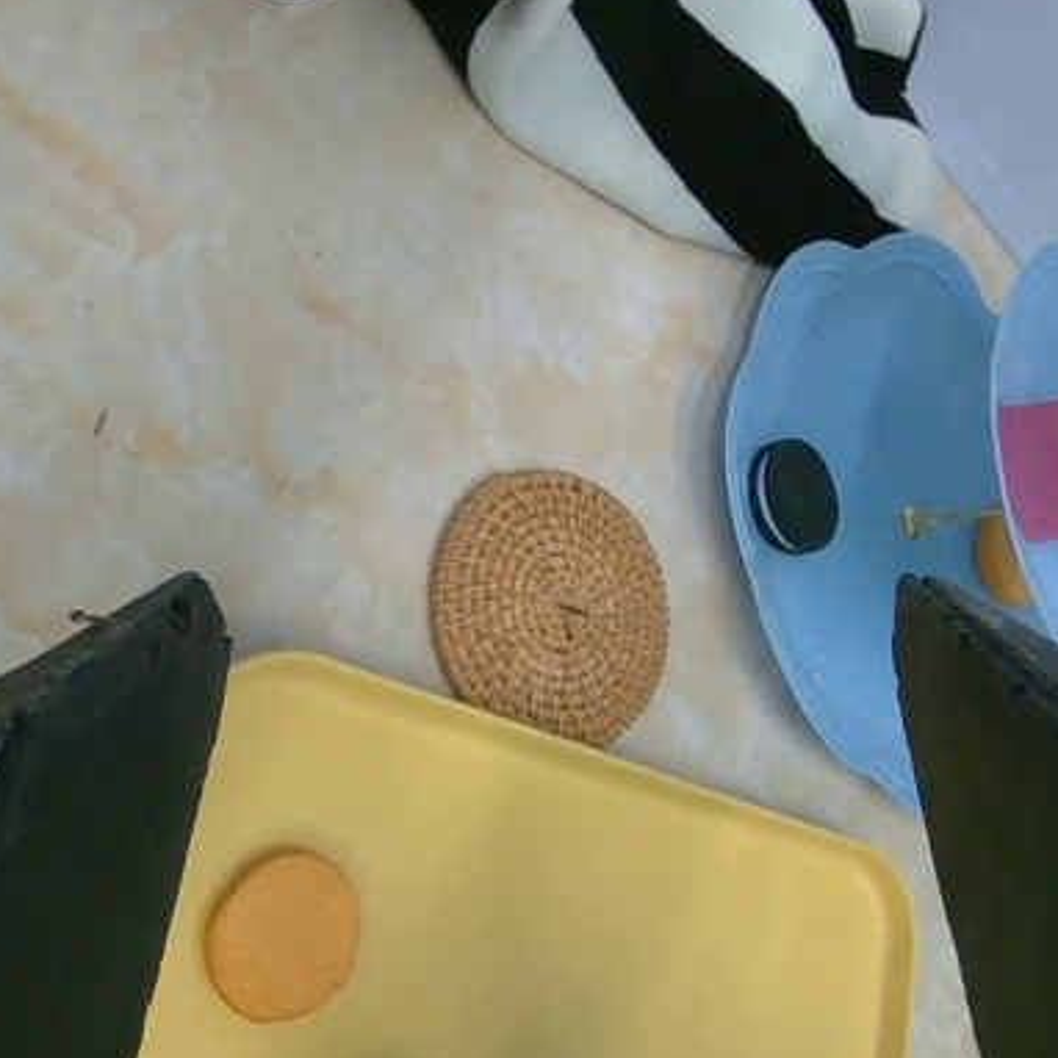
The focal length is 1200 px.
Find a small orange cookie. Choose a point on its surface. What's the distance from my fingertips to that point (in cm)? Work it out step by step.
Where the fingertips would meet: at (554, 606), depth ≈ 14.9 cm
Small orange cookie: at (281, 934), depth ≈ 31.7 cm
Forward = object depth - fingertip depth = 31.7 - 14.9 = 16.8 cm
Right of the fingertips ≈ -7.3 cm
Down from the fingertips ≈ 11.0 cm
Total distance = sqrt(forward^2 + right^2 + down^2) = sqrt(16.8^2 + (-7.3)^2 + 11.0^2) = 21.4 cm
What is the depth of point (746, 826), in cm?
43.3
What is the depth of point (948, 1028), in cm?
49.3
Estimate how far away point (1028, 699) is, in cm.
10.6
